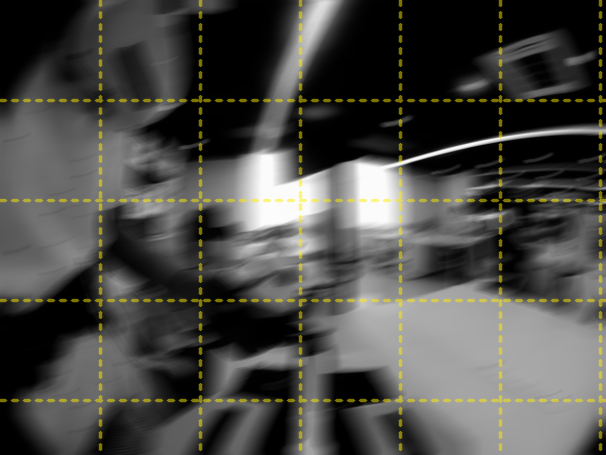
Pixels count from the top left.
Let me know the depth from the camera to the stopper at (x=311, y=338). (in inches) Approx. 4.5 inches
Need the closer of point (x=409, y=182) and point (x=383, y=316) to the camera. Point (x=383, y=316)
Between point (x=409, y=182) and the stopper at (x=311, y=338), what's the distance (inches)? Approx. 229.7 inches
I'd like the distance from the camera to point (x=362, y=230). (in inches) Approx. 187.5 inches
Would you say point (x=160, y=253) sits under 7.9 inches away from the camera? Nope
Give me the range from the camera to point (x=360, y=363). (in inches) Approx. 3.2 inches
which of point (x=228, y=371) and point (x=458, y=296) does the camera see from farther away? Point (x=458, y=296)
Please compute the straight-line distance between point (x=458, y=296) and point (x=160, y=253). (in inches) Approx. 40.7 inches
